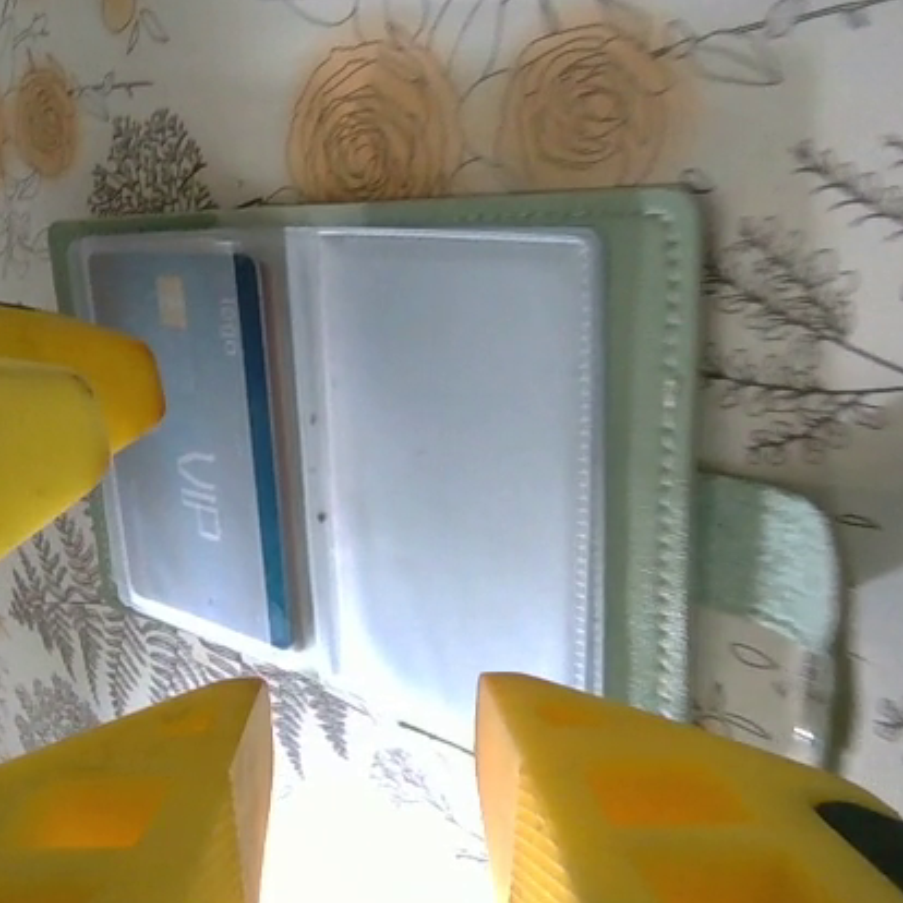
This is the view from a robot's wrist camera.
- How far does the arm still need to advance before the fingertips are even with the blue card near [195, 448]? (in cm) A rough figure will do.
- 10 cm.
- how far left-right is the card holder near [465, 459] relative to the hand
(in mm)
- 16 mm right.
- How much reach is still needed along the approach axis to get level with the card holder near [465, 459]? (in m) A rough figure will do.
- 0.06 m.
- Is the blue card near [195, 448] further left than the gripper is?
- Yep.
